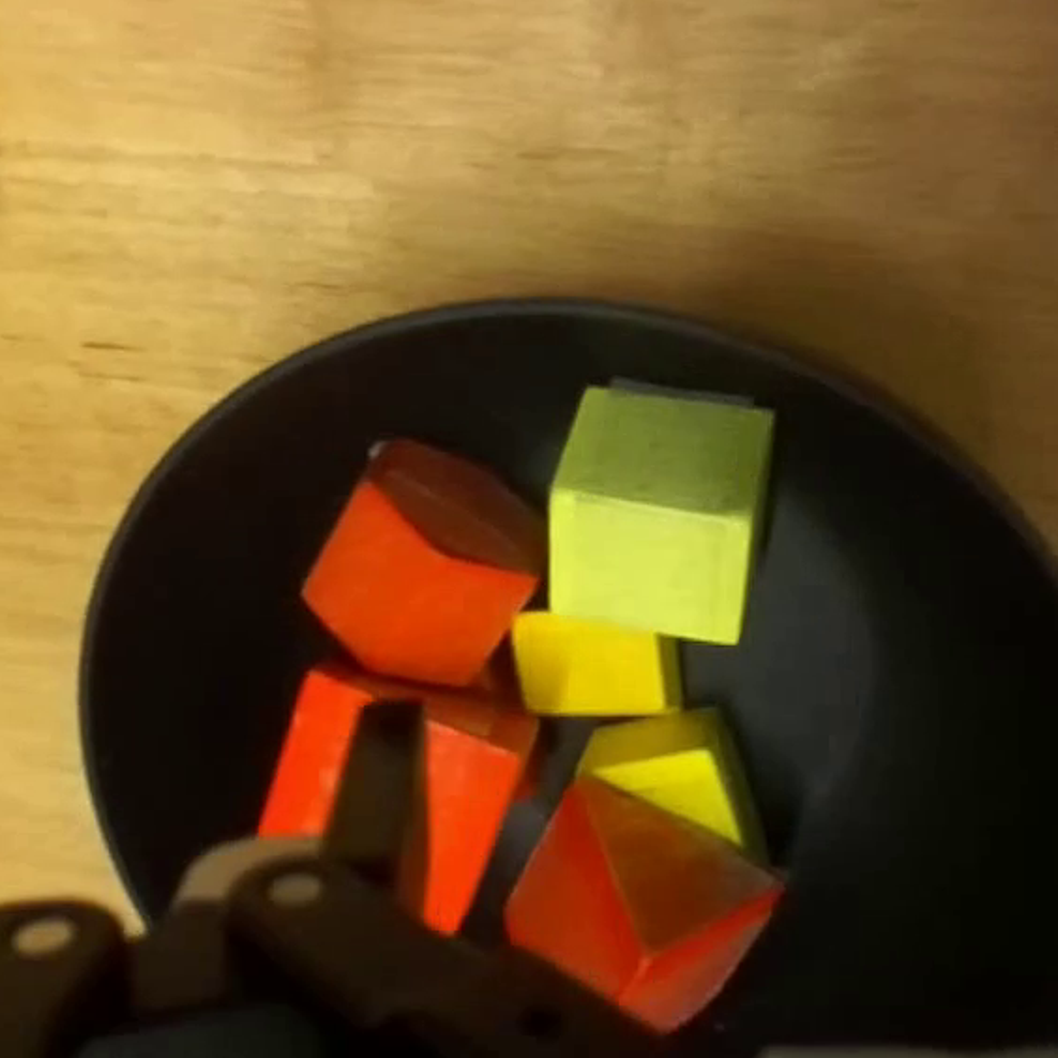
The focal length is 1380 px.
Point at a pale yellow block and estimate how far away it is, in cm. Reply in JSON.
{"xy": [663, 520], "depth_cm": 21.9}
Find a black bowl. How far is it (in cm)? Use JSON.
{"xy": [972, 706], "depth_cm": 24.2}
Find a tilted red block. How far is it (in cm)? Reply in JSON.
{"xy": [644, 903], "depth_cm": 24.1}
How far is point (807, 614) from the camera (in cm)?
26.2
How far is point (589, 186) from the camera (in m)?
0.238
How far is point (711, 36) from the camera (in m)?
0.223
